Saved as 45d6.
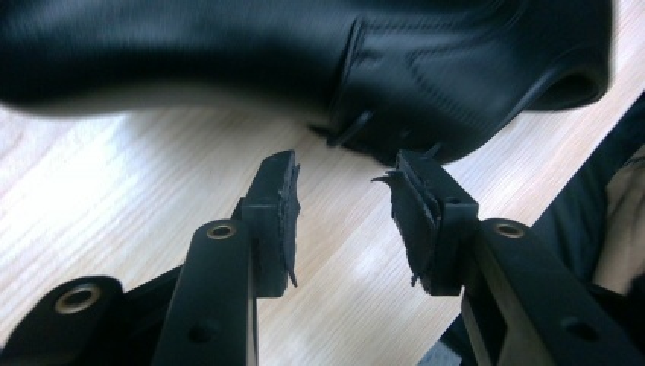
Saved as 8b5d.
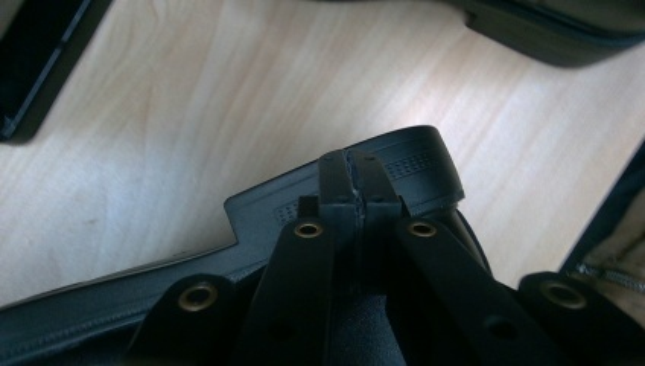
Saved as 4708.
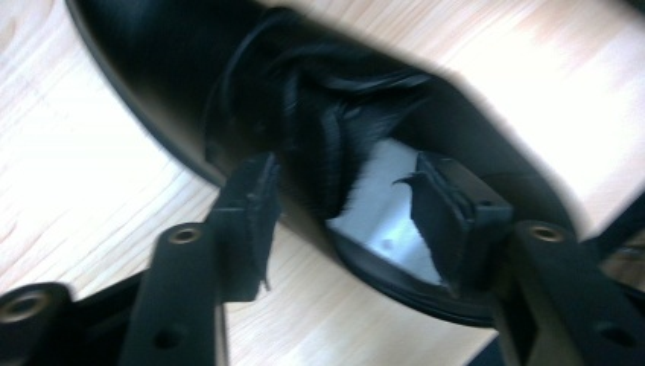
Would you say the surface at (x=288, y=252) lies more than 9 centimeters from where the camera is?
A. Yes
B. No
A
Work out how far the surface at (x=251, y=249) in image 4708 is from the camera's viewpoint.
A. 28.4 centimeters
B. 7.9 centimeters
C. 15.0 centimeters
B
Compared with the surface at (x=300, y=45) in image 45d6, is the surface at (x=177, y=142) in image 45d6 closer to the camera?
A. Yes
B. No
B
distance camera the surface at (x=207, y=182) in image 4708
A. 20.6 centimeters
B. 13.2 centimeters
A
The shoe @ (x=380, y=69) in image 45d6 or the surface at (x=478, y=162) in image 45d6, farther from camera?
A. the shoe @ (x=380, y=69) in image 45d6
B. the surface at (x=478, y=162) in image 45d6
B
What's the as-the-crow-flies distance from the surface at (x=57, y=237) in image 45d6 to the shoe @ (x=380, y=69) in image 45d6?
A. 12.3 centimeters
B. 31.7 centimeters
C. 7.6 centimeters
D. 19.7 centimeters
D
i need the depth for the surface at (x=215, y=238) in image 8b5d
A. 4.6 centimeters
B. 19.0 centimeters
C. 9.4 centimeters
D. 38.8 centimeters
B
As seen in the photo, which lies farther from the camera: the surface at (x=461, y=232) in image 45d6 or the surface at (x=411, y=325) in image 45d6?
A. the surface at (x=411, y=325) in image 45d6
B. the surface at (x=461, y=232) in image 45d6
A
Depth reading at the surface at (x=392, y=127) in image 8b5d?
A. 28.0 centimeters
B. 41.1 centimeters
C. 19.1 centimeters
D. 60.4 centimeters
C
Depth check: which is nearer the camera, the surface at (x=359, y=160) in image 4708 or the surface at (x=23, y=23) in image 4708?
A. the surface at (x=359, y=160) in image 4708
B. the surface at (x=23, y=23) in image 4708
A
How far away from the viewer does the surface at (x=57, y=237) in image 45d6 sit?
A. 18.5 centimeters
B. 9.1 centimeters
A
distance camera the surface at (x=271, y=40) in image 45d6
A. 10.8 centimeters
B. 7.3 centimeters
A
